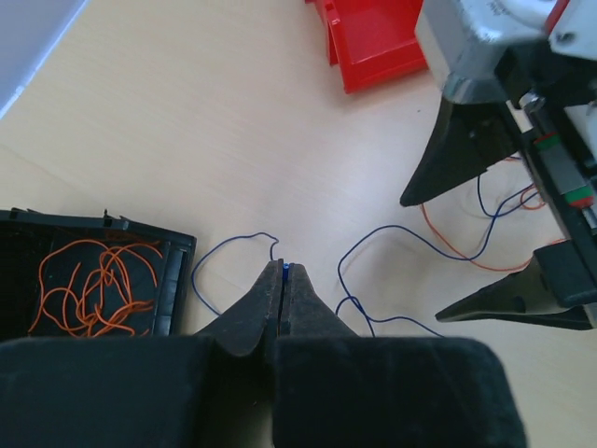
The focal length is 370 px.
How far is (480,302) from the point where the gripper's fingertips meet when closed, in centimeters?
10.3

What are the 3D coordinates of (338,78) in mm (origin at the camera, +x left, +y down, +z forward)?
(-40, -163, 395)

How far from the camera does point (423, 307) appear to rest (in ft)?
1.104

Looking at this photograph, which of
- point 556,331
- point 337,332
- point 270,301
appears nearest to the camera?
point 337,332

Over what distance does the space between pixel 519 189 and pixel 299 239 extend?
21.8cm

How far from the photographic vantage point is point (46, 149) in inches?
16.29

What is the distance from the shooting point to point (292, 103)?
395mm

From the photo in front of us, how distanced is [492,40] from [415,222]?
0.894 feet

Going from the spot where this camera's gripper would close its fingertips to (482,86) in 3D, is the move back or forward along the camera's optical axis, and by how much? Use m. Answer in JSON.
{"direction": "back", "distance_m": 0.043}

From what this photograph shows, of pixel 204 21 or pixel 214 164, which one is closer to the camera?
pixel 214 164

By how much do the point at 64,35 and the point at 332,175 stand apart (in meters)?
0.380

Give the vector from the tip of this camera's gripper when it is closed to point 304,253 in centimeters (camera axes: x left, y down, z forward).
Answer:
(-0.9, 0.7, 20.9)

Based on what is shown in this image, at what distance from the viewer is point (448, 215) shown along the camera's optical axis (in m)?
0.352

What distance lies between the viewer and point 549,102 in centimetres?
10.4

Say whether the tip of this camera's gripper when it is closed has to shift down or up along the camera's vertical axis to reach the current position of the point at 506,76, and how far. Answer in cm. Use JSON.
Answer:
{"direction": "up", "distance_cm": 5.8}

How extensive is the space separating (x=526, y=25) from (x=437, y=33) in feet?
0.096

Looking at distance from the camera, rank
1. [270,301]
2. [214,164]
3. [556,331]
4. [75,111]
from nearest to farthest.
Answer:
[270,301], [556,331], [214,164], [75,111]

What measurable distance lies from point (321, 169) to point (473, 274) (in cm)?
17.8

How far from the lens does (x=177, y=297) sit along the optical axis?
1.083 feet

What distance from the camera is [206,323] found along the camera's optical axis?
354 millimetres

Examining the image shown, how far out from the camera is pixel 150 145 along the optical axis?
40.1 cm

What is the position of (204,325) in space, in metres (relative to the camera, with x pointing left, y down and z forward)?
(0.094, 0.093, 0.353)

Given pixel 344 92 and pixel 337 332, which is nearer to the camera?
pixel 337 332

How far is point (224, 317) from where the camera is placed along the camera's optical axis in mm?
89

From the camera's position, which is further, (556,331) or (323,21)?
(323,21)

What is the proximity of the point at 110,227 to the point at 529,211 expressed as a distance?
378 mm

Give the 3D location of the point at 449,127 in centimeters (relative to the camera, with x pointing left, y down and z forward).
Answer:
(-8.0, -5.5, 19.6)
